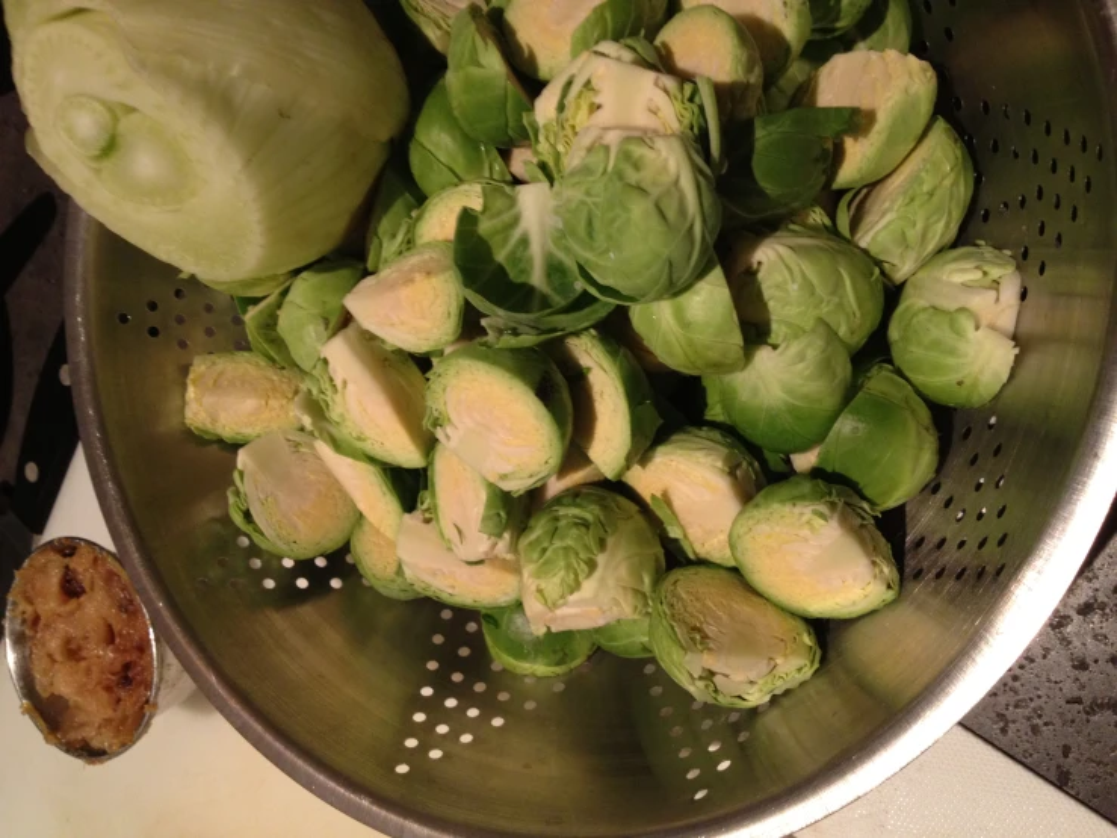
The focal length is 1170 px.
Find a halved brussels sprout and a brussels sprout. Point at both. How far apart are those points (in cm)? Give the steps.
Halved brussels sprout: pixel (727, 639), depth ≈ 26.8 cm
Brussels sprout: pixel (813, 551), depth ≈ 25.9 cm
Difference in the image plane ≈ 2.8 cm
Depth difference = 26.8 - 25.9 = 0.9 cm
Distance = √(difference in the image plane² + depth difference²) = √(2.8² + 0.9²) = 2.9 cm
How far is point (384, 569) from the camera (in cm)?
30.5
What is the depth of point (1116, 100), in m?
0.22
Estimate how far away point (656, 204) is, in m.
0.23
